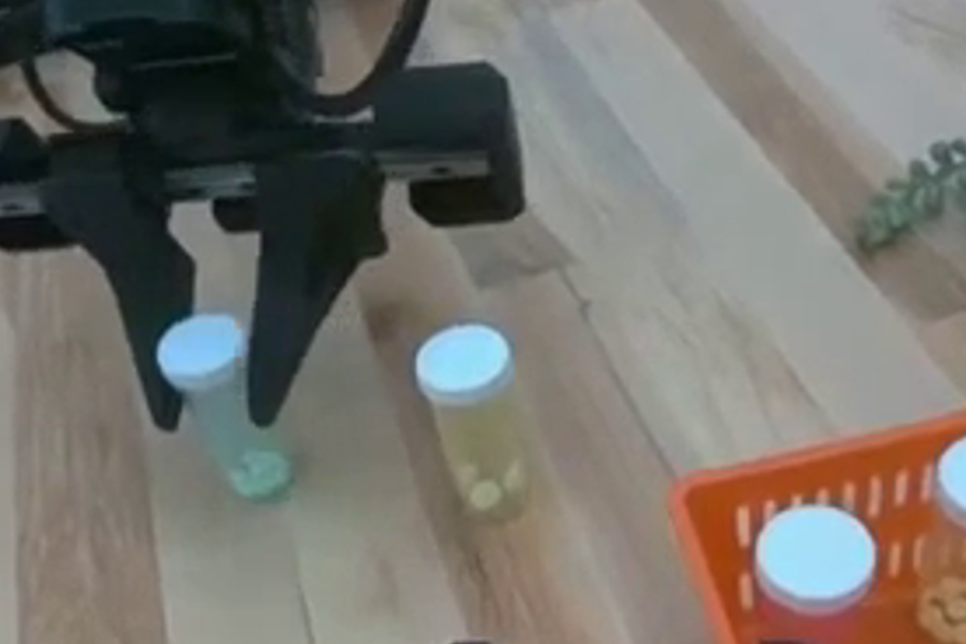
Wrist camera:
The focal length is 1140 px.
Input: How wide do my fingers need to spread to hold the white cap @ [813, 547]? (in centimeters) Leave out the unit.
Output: 3
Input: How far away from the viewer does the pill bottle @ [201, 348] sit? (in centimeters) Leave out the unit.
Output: 33
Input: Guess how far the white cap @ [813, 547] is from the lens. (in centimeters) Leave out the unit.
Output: 26
